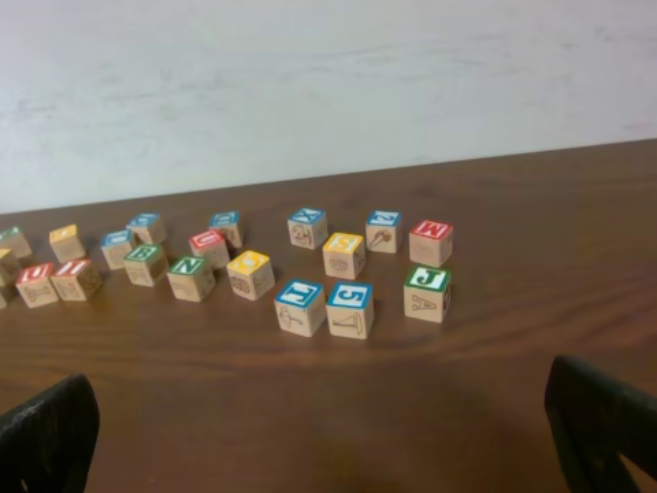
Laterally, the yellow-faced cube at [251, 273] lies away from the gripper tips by 5 cm to the left.
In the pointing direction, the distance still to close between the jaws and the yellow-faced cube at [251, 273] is 27 cm.
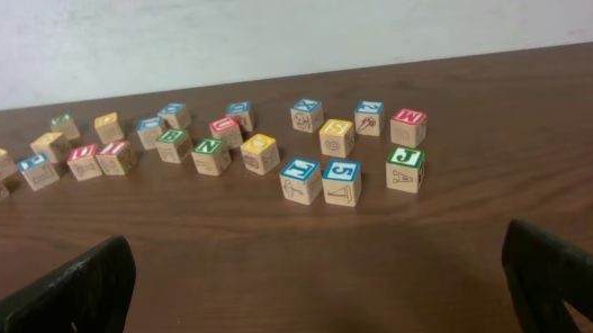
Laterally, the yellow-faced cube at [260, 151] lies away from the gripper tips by 5 cm to the left.
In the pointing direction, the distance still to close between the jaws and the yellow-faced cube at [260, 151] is 27 cm.
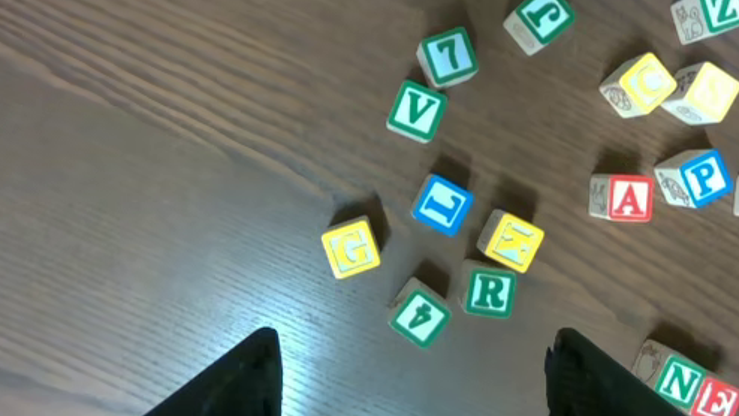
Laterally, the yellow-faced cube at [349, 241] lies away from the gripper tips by 4 cm to the left.
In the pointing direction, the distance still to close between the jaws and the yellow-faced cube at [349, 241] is 19 cm.
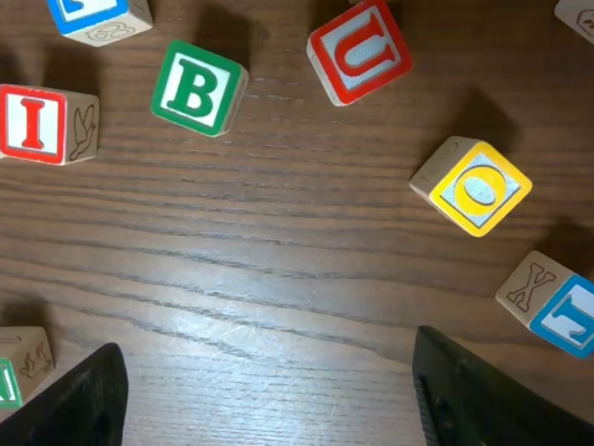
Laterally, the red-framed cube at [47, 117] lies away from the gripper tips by 9 cm to the left.
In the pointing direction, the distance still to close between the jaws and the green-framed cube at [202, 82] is 9 cm.
